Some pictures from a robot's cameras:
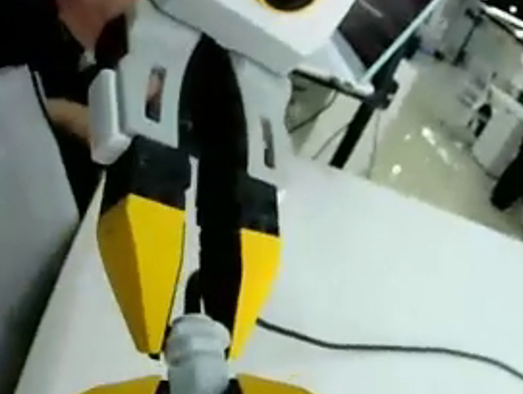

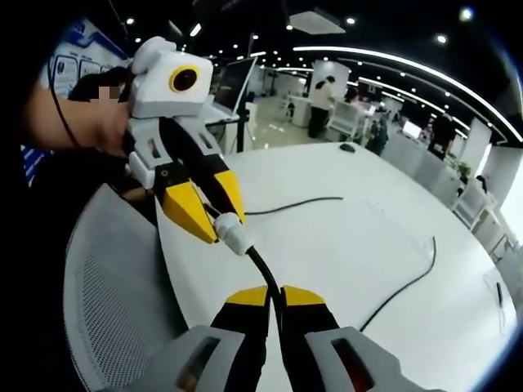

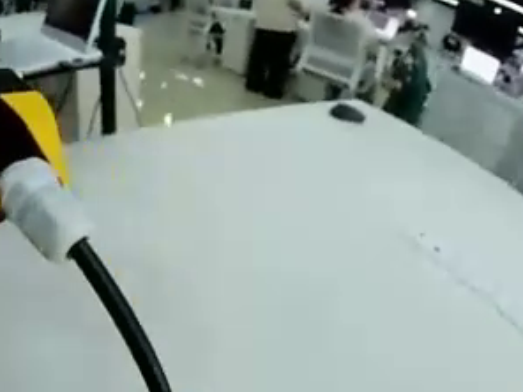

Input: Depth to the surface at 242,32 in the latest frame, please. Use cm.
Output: The depth of the surface at 242,32 in the latest frame is 396 cm.
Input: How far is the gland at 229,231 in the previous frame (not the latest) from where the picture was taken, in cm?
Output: Judging by eye, the gland at 229,231 in the previous frame (not the latest) is 12 cm from the camera.
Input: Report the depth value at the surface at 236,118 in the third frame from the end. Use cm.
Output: The estimated depth of the surface at 236,118 in the third frame from the end from the camera is 17 cm.
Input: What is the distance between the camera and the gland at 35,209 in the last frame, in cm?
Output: Judging by eye, the gland at 35,209 in the last frame is 9 cm from the camera.
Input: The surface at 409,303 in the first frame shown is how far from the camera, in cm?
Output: Along the camera's viewing axis, the surface at 409,303 in the first frame shown is 50 cm out.
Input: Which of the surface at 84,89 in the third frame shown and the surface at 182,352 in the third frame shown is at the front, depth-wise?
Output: Of the surface at 84,89 in the third frame shown and the surface at 182,352 in the third frame shown, the shallower in depth is the surface at 182,352 in the third frame shown.
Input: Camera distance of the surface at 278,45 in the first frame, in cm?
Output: The surface at 278,45 in the first frame sits 17 cm from the camera.
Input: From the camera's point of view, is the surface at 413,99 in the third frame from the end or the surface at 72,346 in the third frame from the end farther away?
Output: Checking the surface at 72,346 in the third frame from the end against the surface at 413,99 in the third frame from the end, the farther from the camera turns out to be the surface at 413,99 in the third frame from the end.
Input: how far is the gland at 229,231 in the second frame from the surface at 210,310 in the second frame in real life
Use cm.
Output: The surface at 210,310 in the second frame and the gland at 229,231 in the second frame are 20 cm apart.
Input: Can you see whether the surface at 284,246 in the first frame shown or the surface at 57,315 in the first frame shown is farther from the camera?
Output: When the surface at 284,246 in the first frame shown and the surface at 57,315 in the first frame shown are compared by camera distance, the farther is the surface at 284,246 in the first frame shown.
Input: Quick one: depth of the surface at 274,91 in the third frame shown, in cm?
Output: The surface at 274,91 in the third frame shown appears at a camera distance of 374 cm.
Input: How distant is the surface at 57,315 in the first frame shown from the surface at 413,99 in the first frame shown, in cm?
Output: The surface at 413,99 in the first frame shown and the surface at 57,315 in the first frame shown are 491 cm apart.
